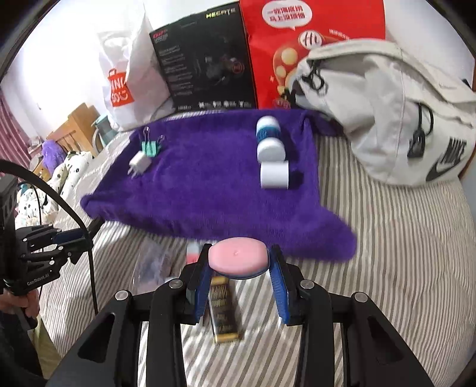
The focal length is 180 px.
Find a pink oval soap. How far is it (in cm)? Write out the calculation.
Position in the image: (233, 257)
Edge pixels: (208, 257), (268, 257)
Size in pixels = 268 − 208 = 60 px
Physical size ≈ 3.3 cm
Depth = focal length × physical size / size in pixels = 180 × 3.3 / 60 = 9.9 cm
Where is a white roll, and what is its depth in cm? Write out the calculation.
Position in the image: (275, 174)
Edge pixels: (260, 175), (289, 175)
Size in pixels = 289 − 260 = 29 px
Physical size ≈ 3.2 cm
Depth = focal length × physical size / size in pixels = 180 × 3.2 / 29 = 19.9 cm
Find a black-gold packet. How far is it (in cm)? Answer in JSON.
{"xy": [222, 312], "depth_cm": 14.1}
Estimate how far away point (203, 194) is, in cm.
23.1
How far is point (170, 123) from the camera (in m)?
0.317
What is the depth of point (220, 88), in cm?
32.2
